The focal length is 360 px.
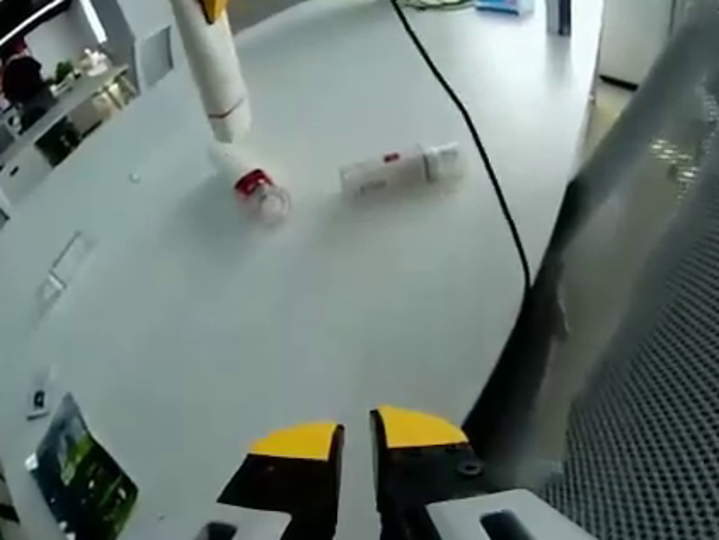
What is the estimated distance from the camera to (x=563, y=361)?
207 millimetres

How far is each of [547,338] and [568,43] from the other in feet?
1.973

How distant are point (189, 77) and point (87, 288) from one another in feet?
2.368

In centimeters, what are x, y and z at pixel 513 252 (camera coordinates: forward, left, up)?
(26.7, -12.1, 1.2)

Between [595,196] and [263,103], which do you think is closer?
[595,196]

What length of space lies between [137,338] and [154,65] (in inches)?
68.61

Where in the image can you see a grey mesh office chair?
(709,350)

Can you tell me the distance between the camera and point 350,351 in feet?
0.819

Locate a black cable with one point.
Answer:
(484, 155)

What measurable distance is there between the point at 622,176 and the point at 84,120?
4614mm

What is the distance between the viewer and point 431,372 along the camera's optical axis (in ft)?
0.748

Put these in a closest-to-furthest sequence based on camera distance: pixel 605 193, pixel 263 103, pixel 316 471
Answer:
pixel 316 471
pixel 605 193
pixel 263 103

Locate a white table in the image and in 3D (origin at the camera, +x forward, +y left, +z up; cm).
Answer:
[317, 298], at (28.3, 3.3, -2.3)

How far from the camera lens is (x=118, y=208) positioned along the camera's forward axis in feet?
1.505

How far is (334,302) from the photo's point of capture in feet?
0.910

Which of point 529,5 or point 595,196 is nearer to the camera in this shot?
point 595,196

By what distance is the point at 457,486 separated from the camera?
7.0cm

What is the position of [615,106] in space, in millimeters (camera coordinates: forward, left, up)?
(1535, -1486, 911)

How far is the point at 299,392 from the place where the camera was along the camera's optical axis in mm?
239

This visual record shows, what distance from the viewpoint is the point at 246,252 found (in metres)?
0.332
